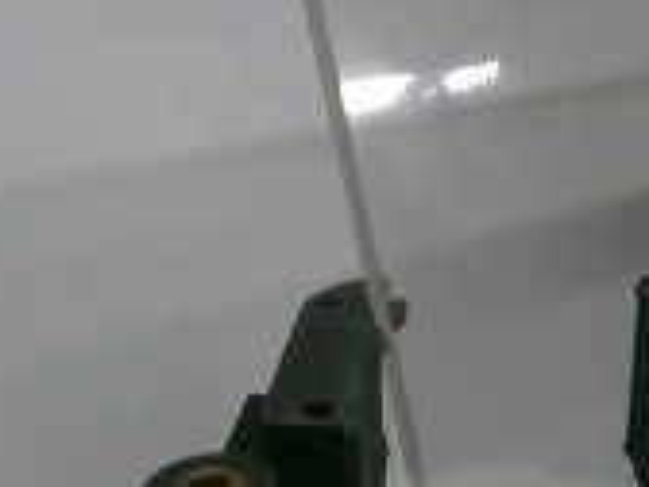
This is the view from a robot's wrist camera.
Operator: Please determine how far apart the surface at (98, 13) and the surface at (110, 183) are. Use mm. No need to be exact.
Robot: A string stretched from the surface at (98, 13) to the surface at (110, 183) would measure 69 mm.
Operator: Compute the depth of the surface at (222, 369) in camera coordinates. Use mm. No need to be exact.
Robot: The range from the camera to the surface at (222, 369) is 179 mm.
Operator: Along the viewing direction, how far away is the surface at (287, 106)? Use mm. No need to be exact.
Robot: From where the picture was taken, the surface at (287, 106) is about 239 mm away.
